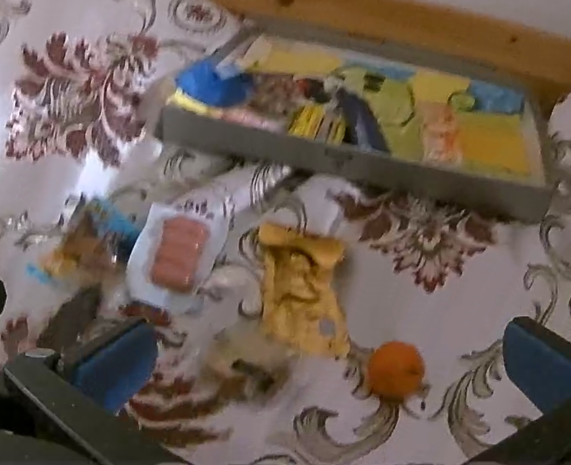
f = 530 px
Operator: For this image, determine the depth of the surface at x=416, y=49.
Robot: 0.608 metres, roughly.
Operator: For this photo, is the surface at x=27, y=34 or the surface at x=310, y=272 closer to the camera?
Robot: The surface at x=310, y=272 is in front.
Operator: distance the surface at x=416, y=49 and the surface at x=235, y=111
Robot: It's about 0.261 metres.
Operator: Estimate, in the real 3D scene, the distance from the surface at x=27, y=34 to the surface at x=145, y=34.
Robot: Around 0.129 metres, point to point.
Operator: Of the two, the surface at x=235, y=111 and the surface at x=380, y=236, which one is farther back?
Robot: That's the surface at x=235, y=111.
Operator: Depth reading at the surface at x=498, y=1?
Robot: Depth: 0.609 metres.
